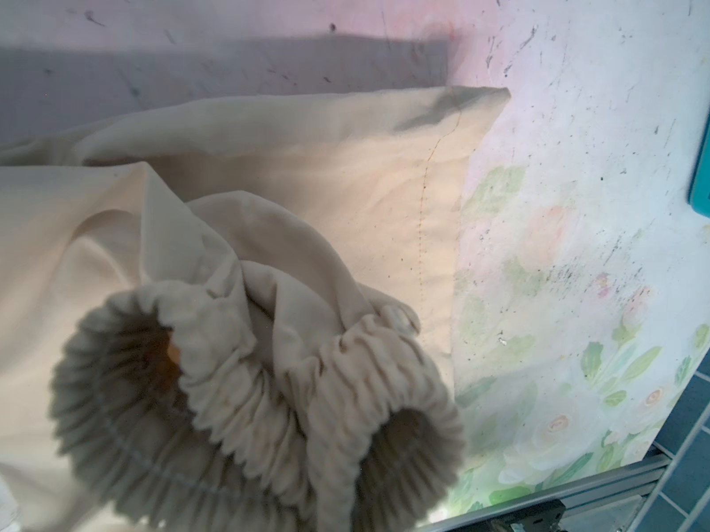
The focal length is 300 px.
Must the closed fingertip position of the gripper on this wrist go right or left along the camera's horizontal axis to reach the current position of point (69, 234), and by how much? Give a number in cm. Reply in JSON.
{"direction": "left", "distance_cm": 11.1}

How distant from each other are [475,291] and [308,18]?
0.644 ft

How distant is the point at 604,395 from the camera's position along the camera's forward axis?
1.208 ft

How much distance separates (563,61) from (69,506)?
1.307ft

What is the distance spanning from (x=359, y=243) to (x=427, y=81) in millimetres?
91

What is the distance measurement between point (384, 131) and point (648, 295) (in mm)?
336

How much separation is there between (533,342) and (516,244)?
0.341ft

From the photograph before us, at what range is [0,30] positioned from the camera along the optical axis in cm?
10.9

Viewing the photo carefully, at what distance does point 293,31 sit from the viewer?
0.14 metres

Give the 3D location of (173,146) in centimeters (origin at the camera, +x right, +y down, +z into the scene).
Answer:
(-8.3, -5.0, 13.2)

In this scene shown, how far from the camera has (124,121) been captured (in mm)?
125

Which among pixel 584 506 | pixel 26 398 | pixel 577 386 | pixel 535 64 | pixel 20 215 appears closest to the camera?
pixel 20 215

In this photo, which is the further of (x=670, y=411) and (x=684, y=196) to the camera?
(x=670, y=411)

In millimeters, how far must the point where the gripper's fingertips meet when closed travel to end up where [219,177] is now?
127

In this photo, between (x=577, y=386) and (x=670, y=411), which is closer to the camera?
(x=577, y=386)

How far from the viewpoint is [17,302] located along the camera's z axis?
117mm

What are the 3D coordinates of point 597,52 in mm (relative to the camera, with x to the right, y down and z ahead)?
(148, -123, 209)

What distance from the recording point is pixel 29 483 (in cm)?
15.3

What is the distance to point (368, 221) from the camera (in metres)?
0.18

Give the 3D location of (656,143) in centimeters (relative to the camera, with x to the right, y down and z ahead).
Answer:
(22.7, -8.6, 25.5)

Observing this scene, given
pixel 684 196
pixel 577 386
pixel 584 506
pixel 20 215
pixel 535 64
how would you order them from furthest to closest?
1. pixel 584 506
2. pixel 577 386
3. pixel 684 196
4. pixel 535 64
5. pixel 20 215

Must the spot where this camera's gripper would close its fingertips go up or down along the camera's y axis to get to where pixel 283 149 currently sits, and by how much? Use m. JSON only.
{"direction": "up", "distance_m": 0.110}

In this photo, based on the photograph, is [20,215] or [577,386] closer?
[20,215]

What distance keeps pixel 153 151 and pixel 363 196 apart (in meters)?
0.11

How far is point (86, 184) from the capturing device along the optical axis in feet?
0.37

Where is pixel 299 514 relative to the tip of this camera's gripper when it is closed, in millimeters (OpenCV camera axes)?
(-7, 8, -11)

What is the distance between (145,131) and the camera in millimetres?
126
